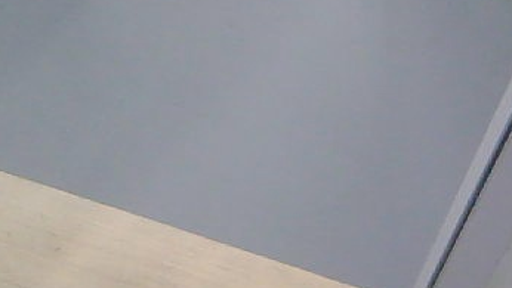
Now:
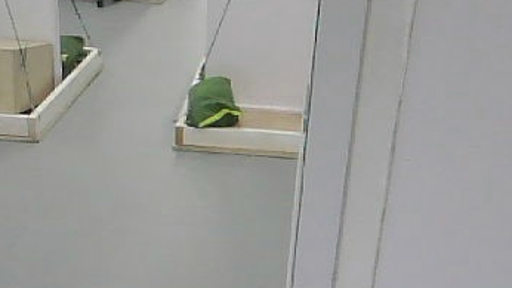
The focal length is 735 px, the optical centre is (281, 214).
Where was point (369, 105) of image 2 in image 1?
out of view
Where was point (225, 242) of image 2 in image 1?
[378, 69]
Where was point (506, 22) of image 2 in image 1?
out of view
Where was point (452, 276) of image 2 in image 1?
out of view
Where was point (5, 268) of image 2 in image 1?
[160, 50]
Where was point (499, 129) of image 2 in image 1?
out of view
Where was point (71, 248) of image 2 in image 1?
[225, 43]
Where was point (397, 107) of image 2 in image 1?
out of view
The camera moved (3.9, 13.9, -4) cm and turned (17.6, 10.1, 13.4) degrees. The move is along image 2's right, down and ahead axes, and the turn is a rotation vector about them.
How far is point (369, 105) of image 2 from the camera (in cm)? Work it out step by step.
Same point in image 1: out of view, so can't triangulate
Estimated depth ≈ 49.5 cm
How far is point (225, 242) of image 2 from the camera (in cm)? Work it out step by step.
Same point in image 1: (378, 69)
Lens distortion: small
With the camera's turn undone = (378, 69) rotated by (-17.6, -10.1, -13.4) degrees = (238, 293)
Disparity in y = 293 − 242 = 51 px
Pixels from centre = 293 − 214 = 79 px
Depth = (focal length × move down − pixels from centre × move ahead) / disparity = (735 × 13.9 − 79 × (-4)) / 51 = (10216.5 − (-316)) / 51 = 10532.5 / 51 = 206.5 cm
